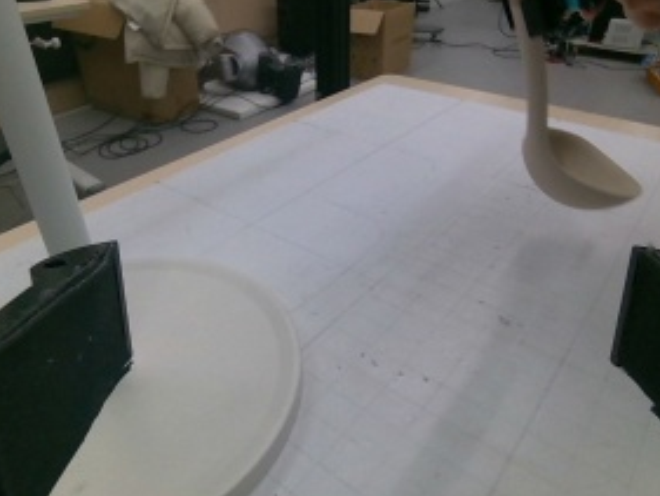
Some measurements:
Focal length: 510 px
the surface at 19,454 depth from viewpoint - 6.1 centimeters.
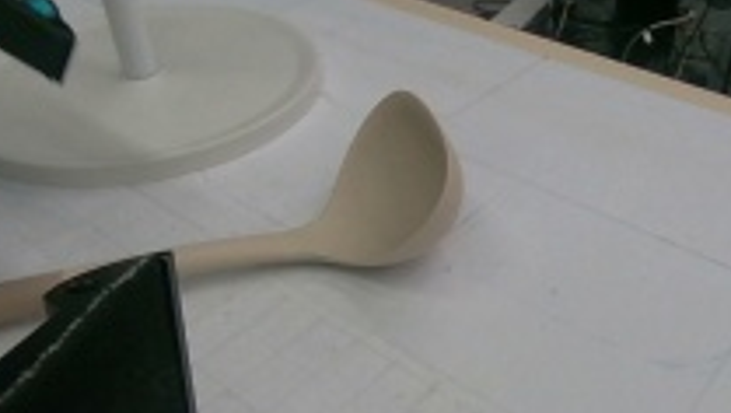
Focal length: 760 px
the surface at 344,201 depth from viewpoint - 35.1 centimeters.
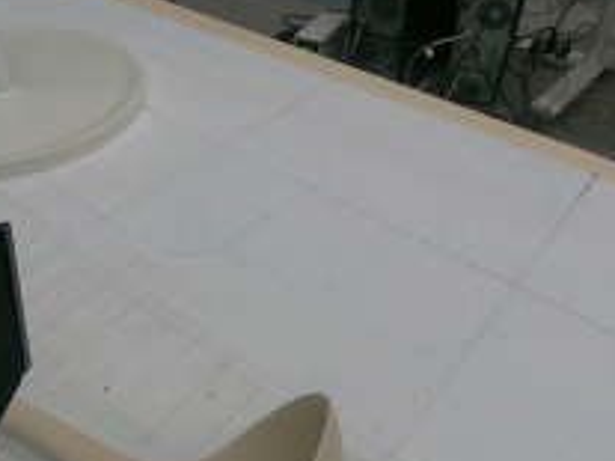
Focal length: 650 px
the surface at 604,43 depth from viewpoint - 188.5 centimeters.
